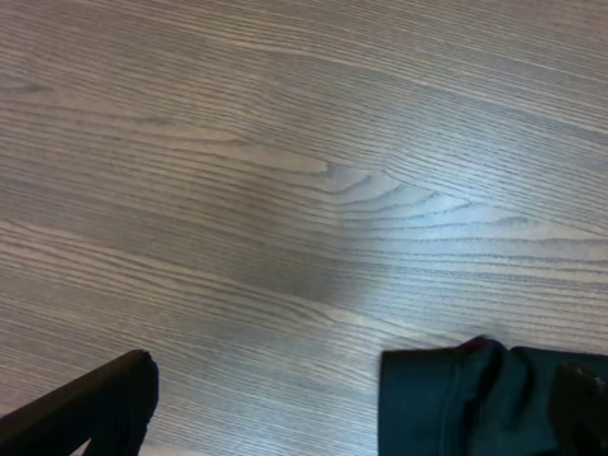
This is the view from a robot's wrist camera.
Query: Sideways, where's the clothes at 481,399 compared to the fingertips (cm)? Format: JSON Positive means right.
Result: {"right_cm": 11.3}
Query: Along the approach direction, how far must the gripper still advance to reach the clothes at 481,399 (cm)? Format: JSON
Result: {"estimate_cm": 19.0}
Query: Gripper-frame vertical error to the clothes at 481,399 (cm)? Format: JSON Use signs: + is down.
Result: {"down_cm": 22.5}
